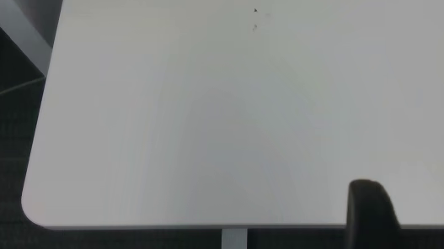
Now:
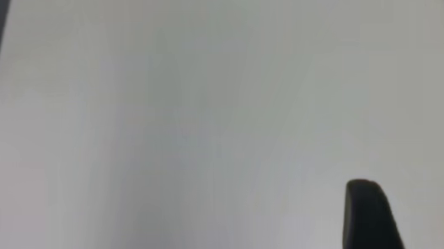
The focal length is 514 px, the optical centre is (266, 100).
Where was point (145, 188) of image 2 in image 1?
[193, 92]
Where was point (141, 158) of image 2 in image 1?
[189, 67]
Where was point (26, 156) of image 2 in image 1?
[84, 64]
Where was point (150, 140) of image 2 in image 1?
[198, 51]
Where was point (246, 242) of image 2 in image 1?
[289, 140]
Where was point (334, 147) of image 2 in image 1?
[376, 56]
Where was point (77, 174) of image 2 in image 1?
[130, 80]
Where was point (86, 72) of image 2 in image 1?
out of view
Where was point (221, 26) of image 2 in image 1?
out of view
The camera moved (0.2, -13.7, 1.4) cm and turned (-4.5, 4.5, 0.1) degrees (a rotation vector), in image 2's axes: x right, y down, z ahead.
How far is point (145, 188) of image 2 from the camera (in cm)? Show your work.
Match in image 1: (193, 92)
Lens distortion: small
With the camera's turn undone = (193, 92) rotated by (4.5, -4.5, -0.1) degrees = (151, 51)
Shift in y = 51 − 188 = -137 px
Pixels from centre = 51 − 100 = -49 px
Depth = (focal length × move down − pixels from centre × move ahead) / shift = (514 × (-13.7) − (-49) × 1.4) / (-137) = (-7041.8 − (-68.6)) / (-137) = -6973.2 / (-137) = 50.9 cm
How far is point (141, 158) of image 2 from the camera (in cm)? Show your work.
Match in image 1: (189, 67)
Lens distortion: small
With the camera's turn undone = (189, 67) rotated by (4.5, -4.5, -0.1) degrees = (146, 26)
Shift in y = 26 − 158 = -132 px
Pixels from centre = 26 − 100 = -74 px
Depth = (focal length × move down − pixels from centre × move ahead) / shift = (514 × (-13.7) − (-74) × 1.4) / (-132) = (-7041.8 − (-103.6)) / (-132) = -6938.2 / (-132) = 52.6 cm
